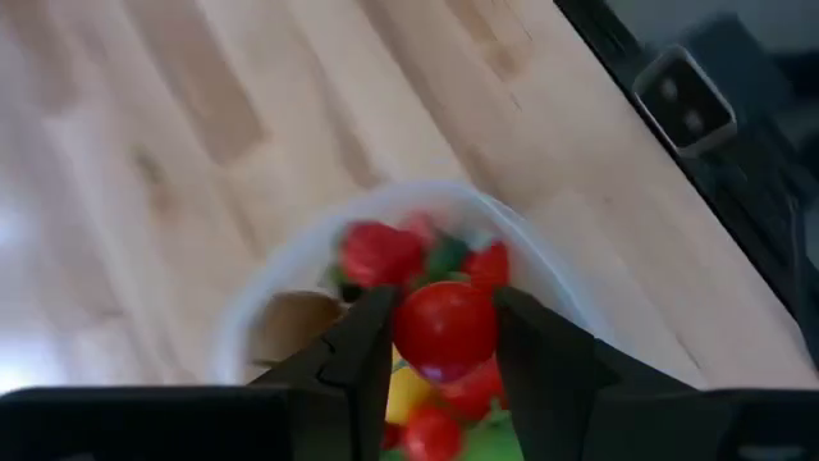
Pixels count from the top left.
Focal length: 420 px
Input: What distance is the round red toy fruit at (444, 327) from the camera at (centimetres)? Roughly is fine. Tell me briefly.
Output: 9 centimetres.
